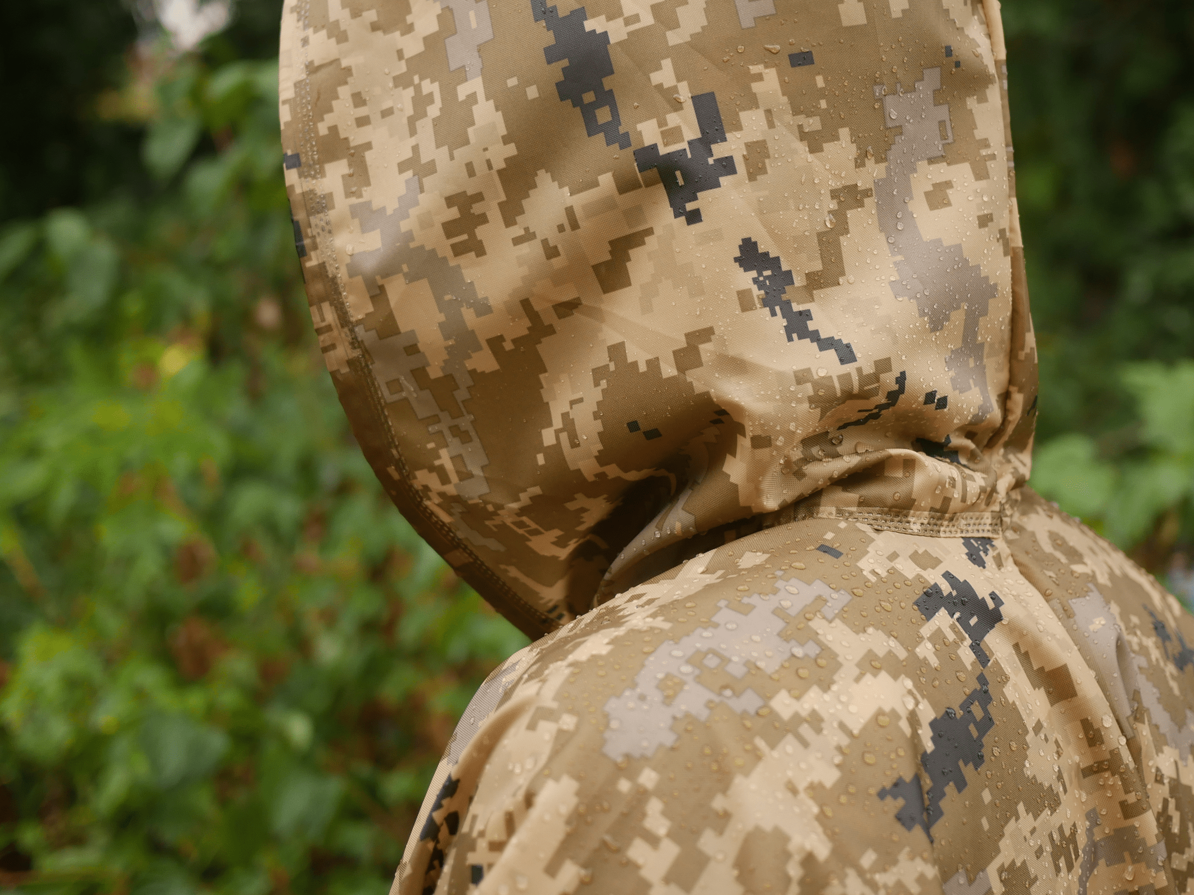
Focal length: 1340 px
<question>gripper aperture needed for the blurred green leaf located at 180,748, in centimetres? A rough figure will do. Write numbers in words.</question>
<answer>five centimetres</answer>
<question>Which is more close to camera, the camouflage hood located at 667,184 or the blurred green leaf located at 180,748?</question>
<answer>the camouflage hood</answer>
